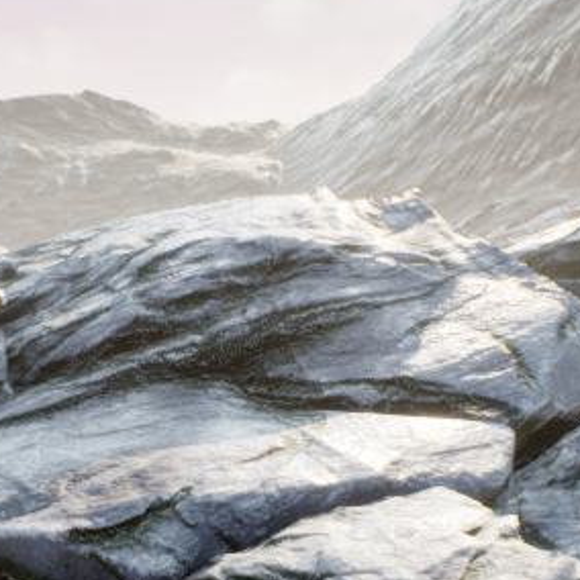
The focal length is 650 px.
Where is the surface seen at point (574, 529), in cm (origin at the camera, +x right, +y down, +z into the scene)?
(473, 412, 1145)

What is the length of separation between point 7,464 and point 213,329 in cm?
531

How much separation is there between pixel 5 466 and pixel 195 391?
408 centimetres

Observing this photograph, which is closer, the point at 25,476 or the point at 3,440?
the point at 25,476

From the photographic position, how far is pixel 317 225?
18038 mm

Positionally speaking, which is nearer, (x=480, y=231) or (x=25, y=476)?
(x=25, y=476)

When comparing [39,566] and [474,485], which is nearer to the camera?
[39,566]

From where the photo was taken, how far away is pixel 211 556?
8.69 meters

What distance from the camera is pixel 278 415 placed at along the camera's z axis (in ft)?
40.8

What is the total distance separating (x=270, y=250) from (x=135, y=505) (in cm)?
843

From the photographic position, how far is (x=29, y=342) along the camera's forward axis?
1442 centimetres

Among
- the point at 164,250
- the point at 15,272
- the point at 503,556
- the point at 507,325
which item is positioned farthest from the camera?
the point at 15,272

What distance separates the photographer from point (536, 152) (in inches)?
3289

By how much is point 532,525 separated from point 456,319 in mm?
4710

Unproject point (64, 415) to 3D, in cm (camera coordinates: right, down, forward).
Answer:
(-454, 253, 1239)

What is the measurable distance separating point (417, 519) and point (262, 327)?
6953 millimetres

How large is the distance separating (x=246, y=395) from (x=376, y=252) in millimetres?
5723

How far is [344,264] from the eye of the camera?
53.9 feet

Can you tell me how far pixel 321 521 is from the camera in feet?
28.4

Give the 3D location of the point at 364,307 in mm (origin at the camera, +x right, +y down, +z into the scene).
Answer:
(1589, 475, 15281)

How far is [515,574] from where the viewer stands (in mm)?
6863

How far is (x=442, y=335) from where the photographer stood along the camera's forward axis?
14.3 meters

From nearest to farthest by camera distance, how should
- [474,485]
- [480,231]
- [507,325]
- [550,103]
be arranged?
[474,485]
[507,325]
[480,231]
[550,103]
